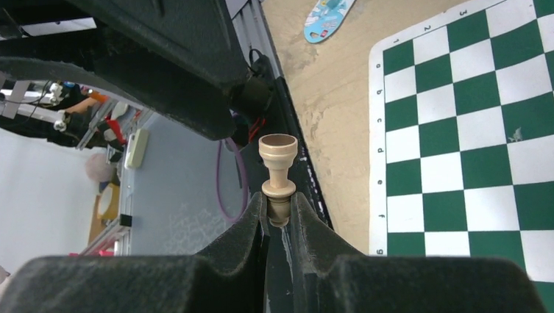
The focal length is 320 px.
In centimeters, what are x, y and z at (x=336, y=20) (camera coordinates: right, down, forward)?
(8.8, -20.0, 47.1)

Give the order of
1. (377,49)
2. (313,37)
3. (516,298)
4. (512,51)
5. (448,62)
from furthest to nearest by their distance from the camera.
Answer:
(313,37) > (377,49) > (448,62) > (512,51) > (516,298)

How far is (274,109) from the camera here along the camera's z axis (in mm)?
499

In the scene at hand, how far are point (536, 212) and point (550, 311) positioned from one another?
0.070m

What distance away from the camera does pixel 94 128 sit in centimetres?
146.1

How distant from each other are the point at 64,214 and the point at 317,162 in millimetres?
2808

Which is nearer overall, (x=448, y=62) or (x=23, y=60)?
(x=23, y=60)

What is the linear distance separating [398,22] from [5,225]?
2.811m

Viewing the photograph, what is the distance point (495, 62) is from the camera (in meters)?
0.295

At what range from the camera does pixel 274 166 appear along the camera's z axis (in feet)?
0.444

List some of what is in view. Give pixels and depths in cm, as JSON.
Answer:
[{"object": "pale pawn", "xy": [277, 156], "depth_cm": 13.2}]

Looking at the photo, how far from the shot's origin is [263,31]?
1.986 ft

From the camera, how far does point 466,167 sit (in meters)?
0.284

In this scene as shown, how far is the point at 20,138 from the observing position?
2.609 metres

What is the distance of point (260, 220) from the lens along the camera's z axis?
0.106 meters

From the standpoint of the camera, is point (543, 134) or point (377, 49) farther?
point (377, 49)

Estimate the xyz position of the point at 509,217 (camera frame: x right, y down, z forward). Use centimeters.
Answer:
(18.7, 4.9, 24.9)

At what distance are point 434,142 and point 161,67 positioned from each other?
0.263 m
